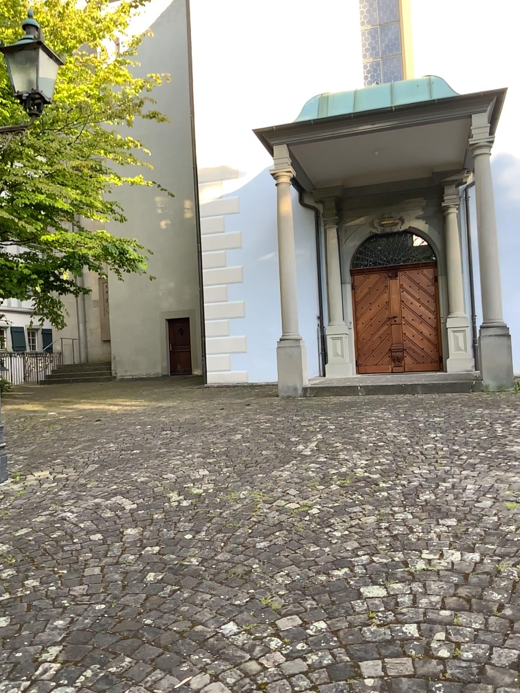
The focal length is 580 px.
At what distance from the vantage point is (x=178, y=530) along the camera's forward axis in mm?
3393

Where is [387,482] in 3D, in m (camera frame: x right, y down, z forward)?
(0.88, 0.98, 3.96)

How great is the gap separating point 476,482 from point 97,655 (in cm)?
259

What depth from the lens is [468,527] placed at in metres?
3.06

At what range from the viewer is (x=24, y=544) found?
3.32m

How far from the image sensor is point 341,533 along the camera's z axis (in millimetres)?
3145

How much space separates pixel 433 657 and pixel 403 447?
287 cm

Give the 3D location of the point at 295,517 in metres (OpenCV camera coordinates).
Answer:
(0.22, 1.07, 3.47)

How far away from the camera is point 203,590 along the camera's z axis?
262cm

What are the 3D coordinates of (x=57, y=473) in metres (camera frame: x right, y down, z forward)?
(-1.75, 1.17, 4.99)

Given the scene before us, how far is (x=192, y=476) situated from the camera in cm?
455

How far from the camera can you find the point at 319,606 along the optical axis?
2385 millimetres

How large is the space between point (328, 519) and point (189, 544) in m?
0.81

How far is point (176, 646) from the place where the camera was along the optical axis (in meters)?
2.19

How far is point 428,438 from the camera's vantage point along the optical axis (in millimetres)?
4961
